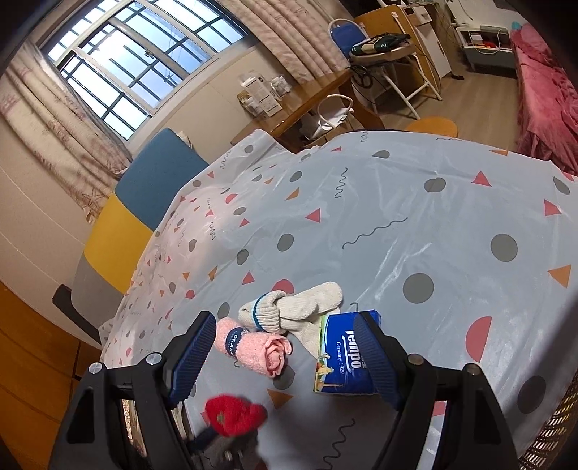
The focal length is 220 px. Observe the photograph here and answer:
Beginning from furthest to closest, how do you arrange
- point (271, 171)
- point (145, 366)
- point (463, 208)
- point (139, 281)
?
1. point (139, 281)
2. point (271, 171)
3. point (463, 208)
4. point (145, 366)

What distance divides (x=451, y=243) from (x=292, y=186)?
0.319 m

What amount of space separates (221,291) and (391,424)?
33.5 cm

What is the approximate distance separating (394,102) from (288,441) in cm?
185.1

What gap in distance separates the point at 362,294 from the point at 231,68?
53.45 inches

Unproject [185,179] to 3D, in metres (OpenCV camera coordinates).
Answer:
(-0.415, -0.310, 0.841)

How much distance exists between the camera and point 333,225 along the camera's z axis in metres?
0.300

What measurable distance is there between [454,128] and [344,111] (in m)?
0.480

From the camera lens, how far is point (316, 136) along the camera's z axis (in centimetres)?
78.1

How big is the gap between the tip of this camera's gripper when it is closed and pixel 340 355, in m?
0.078

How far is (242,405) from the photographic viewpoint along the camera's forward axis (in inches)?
7.63

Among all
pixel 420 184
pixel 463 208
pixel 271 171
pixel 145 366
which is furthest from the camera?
pixel 271 171

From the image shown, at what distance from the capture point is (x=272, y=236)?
0.377 meters

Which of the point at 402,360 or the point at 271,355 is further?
the point at 271,355

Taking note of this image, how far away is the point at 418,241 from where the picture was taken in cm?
20.4

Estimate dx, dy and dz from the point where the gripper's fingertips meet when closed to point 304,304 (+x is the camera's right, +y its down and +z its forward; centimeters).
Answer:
(2.0, 1.6, 9.2)

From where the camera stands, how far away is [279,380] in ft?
0.719

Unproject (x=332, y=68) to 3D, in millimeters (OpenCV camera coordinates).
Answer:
(277, -1045, 912)

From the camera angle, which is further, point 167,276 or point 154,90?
point 154,90

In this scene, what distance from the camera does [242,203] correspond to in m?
0.507

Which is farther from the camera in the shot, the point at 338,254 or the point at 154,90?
the point at 154,90

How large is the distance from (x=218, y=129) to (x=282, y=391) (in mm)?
1253

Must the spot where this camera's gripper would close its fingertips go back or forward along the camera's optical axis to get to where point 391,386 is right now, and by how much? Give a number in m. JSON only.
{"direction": "back", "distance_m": 0.066}

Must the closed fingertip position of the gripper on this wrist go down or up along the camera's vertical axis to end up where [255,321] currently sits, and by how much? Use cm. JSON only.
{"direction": "down", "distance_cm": 3.9}

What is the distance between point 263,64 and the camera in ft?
3.183

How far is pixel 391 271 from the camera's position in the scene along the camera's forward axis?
0.687 ft

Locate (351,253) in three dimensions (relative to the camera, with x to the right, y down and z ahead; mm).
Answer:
(81, 1, 257)
